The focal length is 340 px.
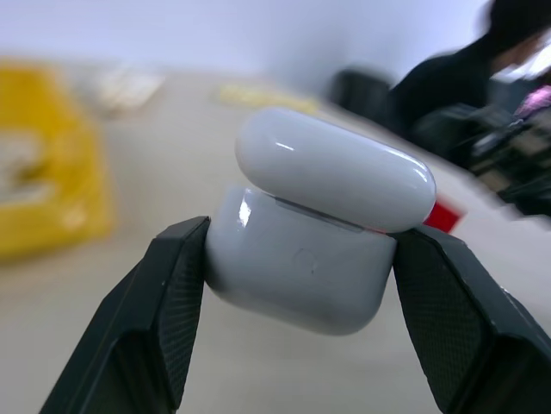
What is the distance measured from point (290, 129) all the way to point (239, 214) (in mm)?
24

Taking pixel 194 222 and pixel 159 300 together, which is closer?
pixel 159 300

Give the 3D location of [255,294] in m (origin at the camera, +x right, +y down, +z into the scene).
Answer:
(-0.005, 0.021, 0.084)

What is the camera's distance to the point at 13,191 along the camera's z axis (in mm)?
229

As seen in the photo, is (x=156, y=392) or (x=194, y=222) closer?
(x=156, y=392)

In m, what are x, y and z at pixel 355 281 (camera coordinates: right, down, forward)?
(0.020, 0.018, 0.085)

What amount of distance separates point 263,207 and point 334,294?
28 mm

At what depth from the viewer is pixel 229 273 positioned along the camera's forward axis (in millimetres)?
83

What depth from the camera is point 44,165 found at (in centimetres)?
25.7

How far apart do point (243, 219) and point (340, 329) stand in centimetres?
3.7

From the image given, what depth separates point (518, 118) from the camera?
0.767 feet

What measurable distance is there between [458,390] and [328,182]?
0.160 feet

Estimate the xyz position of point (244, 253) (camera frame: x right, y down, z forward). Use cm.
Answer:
(-0.7, 1.1, 8.4)

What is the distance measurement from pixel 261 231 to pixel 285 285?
14 mm

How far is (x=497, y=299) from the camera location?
0.203 feet

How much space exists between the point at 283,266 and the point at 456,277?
0.124 feet

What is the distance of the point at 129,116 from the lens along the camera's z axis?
401 millimetres

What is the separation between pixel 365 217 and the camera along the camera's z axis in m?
0.083

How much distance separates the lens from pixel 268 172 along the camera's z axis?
0.080 m

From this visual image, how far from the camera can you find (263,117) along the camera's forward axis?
0.270ft

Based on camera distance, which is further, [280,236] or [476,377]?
[280,236]
